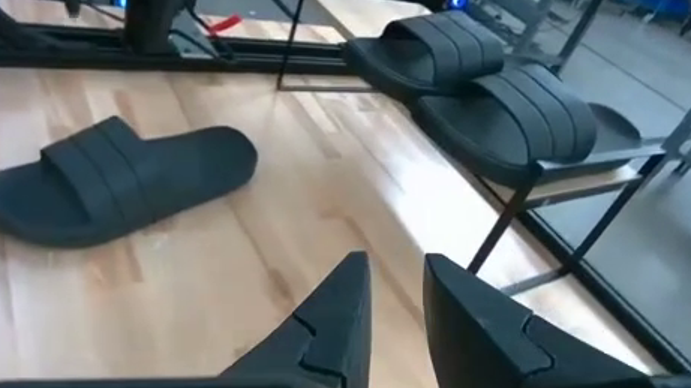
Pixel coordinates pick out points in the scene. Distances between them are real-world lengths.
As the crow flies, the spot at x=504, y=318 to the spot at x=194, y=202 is 16.7 inches.
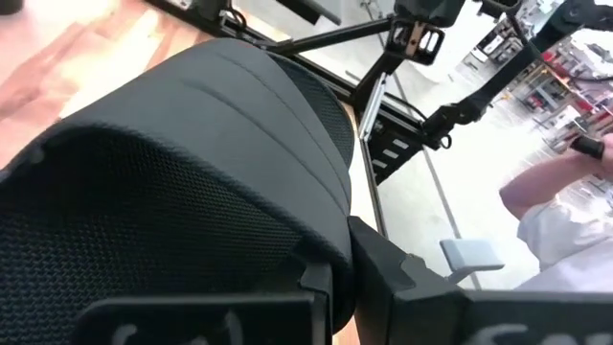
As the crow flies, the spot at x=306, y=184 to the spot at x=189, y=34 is 23.1 inches.
